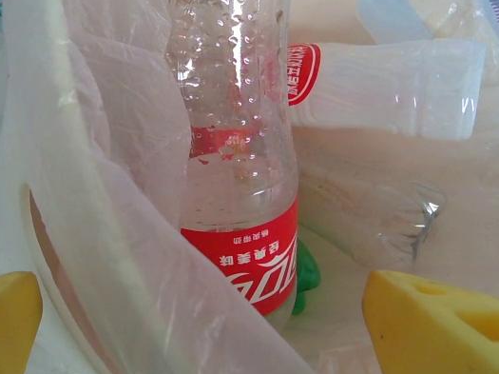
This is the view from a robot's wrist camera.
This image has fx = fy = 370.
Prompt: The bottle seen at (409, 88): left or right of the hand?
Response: right

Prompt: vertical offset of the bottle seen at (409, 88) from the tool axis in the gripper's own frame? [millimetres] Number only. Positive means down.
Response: -14

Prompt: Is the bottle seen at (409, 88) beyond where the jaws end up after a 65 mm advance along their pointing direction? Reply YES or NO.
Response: YES

